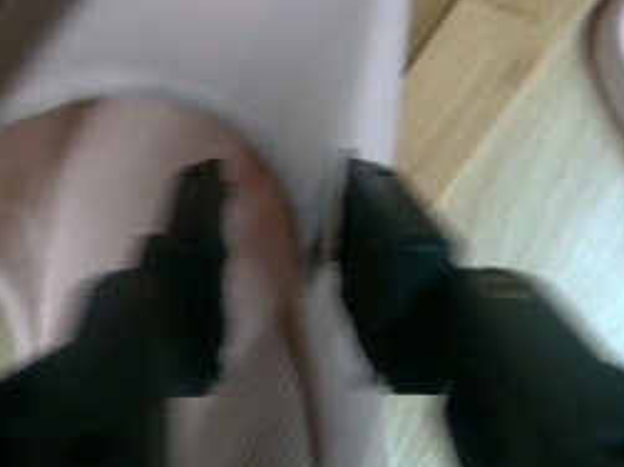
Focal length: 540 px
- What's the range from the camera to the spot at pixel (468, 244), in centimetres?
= 32.0
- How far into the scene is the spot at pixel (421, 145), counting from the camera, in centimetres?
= 32.6
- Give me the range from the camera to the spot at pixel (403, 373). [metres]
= 0.092
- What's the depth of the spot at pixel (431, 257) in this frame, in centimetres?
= 8.4
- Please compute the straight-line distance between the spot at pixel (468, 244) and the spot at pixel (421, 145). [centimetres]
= 6.4
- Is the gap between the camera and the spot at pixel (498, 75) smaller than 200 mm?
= Nope.
